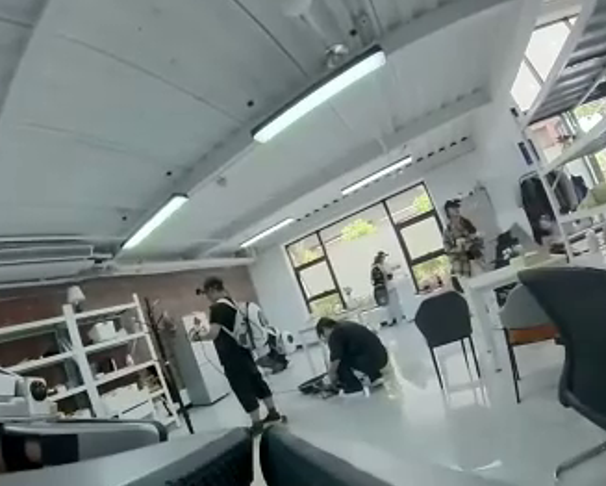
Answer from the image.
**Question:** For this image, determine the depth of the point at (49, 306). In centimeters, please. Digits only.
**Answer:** 300.7

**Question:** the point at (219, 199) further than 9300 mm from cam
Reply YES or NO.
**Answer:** NO

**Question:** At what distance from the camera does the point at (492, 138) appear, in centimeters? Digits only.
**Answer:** 476.1

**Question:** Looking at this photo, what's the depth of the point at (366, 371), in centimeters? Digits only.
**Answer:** 294.1

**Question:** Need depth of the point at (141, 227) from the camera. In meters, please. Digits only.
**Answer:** 3.160

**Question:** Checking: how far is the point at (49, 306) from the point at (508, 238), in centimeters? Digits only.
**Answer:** 723.5

